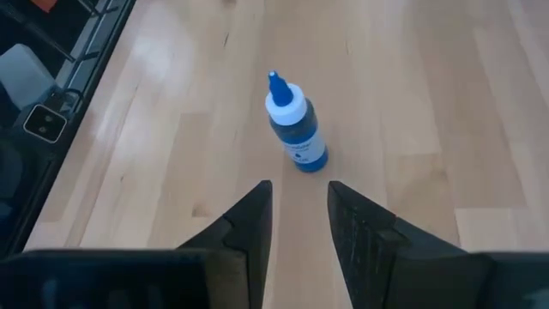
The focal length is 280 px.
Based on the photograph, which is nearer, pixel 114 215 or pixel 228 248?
pixel 228 248

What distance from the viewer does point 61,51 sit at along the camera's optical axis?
1.994 metres

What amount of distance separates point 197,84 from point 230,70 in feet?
0.158

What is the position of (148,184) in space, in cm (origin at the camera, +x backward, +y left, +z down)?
(-31.9, 14.3, 3.5)

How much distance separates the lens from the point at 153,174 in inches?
12.74

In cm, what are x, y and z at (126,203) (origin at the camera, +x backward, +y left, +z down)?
(-31.7, 16.8, 5.7)

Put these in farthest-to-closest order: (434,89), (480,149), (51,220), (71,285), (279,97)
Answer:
(51,220)
(434,89)
(480,149)
(279,97)
(71,285)

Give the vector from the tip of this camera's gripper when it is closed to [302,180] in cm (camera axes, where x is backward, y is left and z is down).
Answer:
(-15.3, -1.7, 0.7)

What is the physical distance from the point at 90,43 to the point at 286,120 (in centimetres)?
249.5

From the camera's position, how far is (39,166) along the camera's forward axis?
0.388m

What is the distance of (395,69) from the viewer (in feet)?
0.933

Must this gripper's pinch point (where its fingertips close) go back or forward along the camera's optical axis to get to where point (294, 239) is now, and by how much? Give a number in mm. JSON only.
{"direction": "forward", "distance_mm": 131}

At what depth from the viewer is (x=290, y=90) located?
0.192m

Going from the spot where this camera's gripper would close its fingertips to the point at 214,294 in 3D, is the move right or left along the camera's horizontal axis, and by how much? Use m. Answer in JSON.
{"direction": "left", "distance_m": 0.019}

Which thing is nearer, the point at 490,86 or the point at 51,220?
the point at 490,86

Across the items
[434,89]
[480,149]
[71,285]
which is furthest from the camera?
[434,89]

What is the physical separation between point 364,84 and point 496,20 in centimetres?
14.1

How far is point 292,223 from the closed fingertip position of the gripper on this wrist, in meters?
0.144

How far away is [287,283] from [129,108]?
0.322 metres

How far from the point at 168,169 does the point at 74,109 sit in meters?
0.232

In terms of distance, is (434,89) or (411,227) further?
(434,89)

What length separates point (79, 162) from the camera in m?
0.376

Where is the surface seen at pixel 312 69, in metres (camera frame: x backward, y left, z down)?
(-0.320, -0.045, -0.097)

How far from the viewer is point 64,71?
1.988m

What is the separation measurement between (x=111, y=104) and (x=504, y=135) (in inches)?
18.67

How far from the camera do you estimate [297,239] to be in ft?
0.784

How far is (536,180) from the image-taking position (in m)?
0.204
